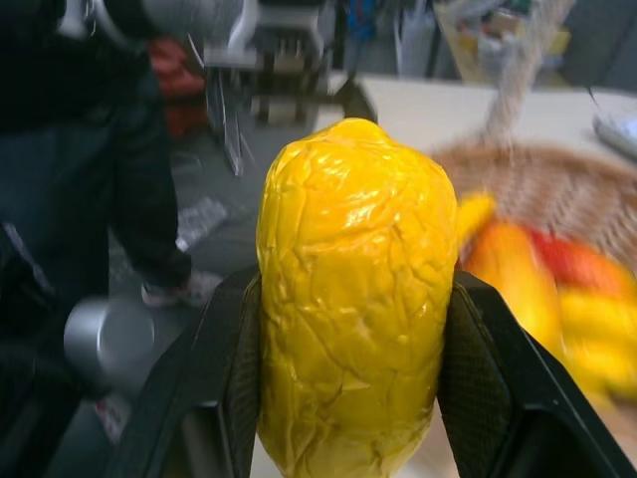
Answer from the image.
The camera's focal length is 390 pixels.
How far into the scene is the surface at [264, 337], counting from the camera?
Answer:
~3.0 inches
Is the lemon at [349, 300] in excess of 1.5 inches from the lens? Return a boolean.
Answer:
true
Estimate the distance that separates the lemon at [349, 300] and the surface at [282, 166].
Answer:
~1.2 inches
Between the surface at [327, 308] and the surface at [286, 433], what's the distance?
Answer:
~1.1 inches
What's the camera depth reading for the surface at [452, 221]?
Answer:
~3.1 inches
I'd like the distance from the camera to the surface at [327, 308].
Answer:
~2.7 inches
